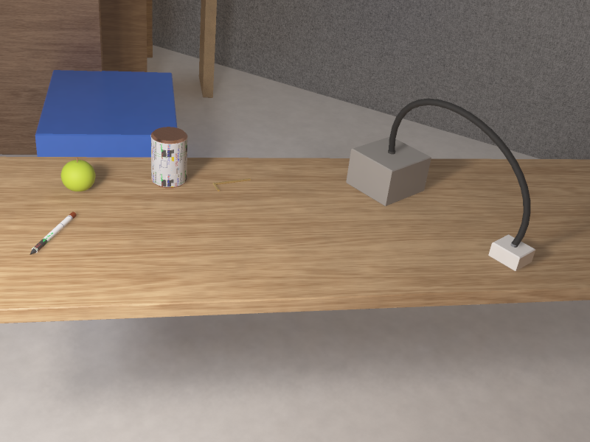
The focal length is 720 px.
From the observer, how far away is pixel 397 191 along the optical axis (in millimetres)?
1525

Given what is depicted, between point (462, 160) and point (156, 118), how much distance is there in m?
1.174

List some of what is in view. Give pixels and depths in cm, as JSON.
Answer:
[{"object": "pen", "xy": [53, 233], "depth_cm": 130.2}, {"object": "can", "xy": [169, 157], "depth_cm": 145.5}]

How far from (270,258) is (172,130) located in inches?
14.51

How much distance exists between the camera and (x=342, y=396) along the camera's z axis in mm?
1960

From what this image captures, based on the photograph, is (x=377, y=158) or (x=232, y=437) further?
(x=232, y=437)

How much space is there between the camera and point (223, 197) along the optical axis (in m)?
1.489

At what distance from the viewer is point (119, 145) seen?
2.374 m

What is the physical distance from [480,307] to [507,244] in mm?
1037

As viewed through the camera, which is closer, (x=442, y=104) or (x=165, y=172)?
(x=442, y=104)

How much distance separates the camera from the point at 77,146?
2350mm

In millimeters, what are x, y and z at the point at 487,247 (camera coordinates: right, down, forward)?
(382, 53, 1421)

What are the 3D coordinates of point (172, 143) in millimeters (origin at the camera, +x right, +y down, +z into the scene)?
(-245, -156, 1441)

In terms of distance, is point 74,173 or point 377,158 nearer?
point 74,173

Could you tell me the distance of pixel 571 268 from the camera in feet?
4.552

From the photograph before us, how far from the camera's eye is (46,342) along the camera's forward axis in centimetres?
202.5

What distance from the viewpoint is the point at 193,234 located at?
1.359m

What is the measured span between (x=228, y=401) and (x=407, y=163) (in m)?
0.830
